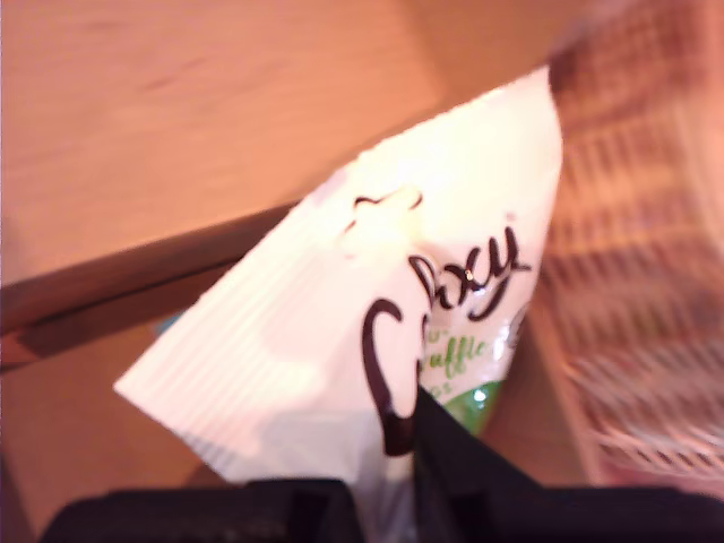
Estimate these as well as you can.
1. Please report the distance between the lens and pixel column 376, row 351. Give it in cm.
9.1
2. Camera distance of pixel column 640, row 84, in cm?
12.5
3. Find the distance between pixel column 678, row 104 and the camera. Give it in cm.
12.1
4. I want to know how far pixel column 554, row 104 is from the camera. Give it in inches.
5.5
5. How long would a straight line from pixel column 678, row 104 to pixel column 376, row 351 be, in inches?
3.7
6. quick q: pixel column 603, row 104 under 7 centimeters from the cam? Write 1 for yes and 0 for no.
0
